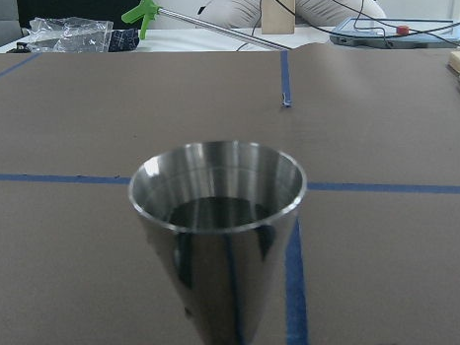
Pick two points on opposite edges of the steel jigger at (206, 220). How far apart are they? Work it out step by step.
Physical size ≈ 4.9 cm
Opposite edges: (181, 298), (232, 141)
Apparent size = √((232 − 181)² + (298 − 141)²) = 165 px
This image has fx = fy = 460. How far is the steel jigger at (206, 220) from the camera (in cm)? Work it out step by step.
Depth = focal length × physical size / apparent size = 460 × 4.9 / 165 = 13.7 cm
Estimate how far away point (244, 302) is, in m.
0.130
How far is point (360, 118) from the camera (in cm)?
45.3
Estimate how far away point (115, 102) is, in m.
0.528
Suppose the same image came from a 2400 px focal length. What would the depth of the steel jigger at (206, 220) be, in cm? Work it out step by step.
Depth = focal length × physical size / apparent size = 2400 × 4.9 / 165 = 71.3 cm
